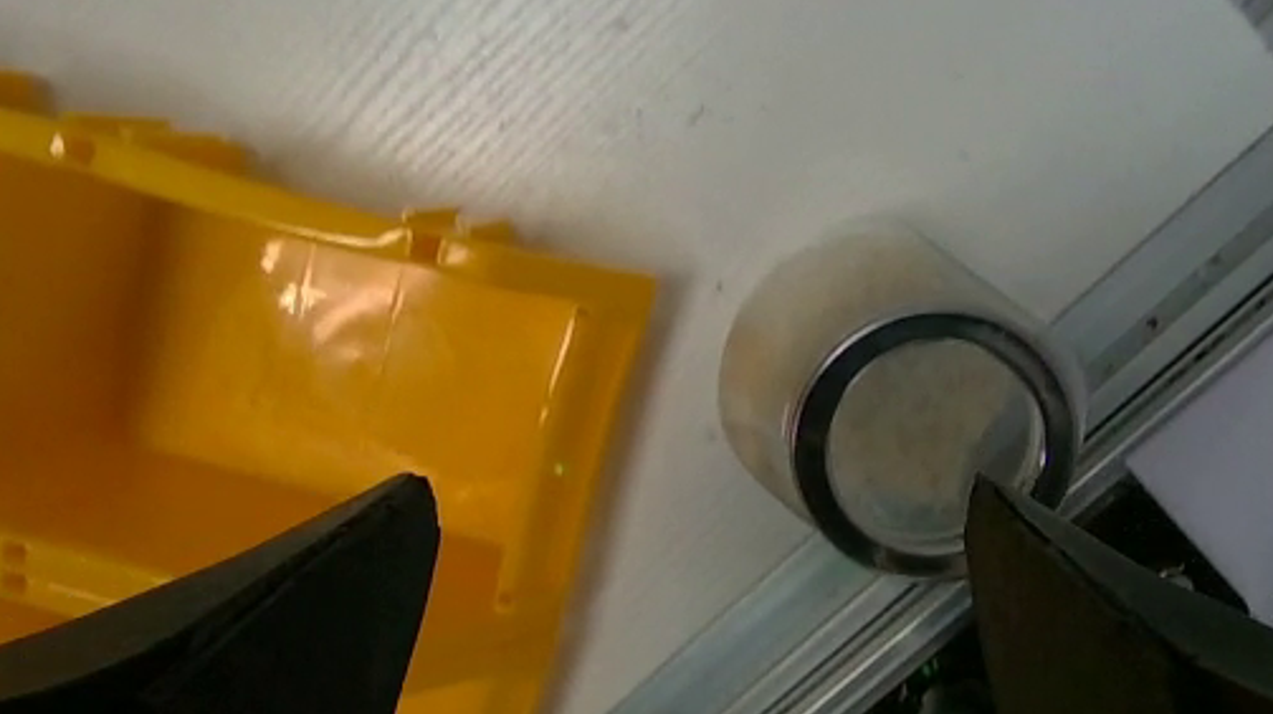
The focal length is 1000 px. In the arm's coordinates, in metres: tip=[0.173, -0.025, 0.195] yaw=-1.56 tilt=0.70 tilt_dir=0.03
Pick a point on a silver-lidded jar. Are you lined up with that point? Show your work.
Silver-lidded jar: at (884, 375)
Going straight down, the gripper lands at: (733, 335)
Offset right in the picture ~ 0.038 m
Offset up in the picture ~ 0.005 m, ignoring height (the point only appears below the landing spot because of the viewpoint)
Picture right, in the arm's axes = (cos(yaw), sin(yaw)) = (cos(-1.56), sin(-1.56)) = (0.011, -1.000)
Picture up, in the arm's axes = (-sin(yaw), cos(yaw)) = (1.000, 0.011)
Move = offset right * picture right + offset up * picture up = 0.038 * (0.011, -1.000) + 0.005 * (1.000, 0.011) = (0.005, -0.038) m
Target = tip + move = (0.173, -0.025) + (0.005, -0.038) = (0.178, -0.063) m
Length of the move = sqrt(0.005**2 + (-0.038)**2) = 0.038 m
Lined up (within 0.02 m)? 0.038 >= 0.02, so no
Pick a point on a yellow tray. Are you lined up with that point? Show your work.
Yellow tray: at (188, 350)
Going straight down, the gripper lands at: (733, 335)
Offset right in the picture ~ -0.184 m
Offset up in the picture ~ -0.006 m
Picture right, in the arm's axes = (cos(yaw), sin(yaw)) = (cos(-1.56), sin(-1.56)) = (0.011, -1.000)
Picture up, in the arm's axes = (-sin(yaw), cos(yaw)) = (1.000, 0.011)
Move = offset right * picture right + offset up * picture up = -0.184 * (0.011, -1.000) + (-0.006) * (1.000, 0.011) = (-0.008, 0.184) m
Target = tip + move = (0.173, -0.025) + (-0.008, 0.184) = (0.165, 0.159) m
Length of the move = sqrt((-0.008)**2 + 0.184**2) = 0.184 m
Lined up (within 0.02 m)? 0.184 >= 0.02, so no
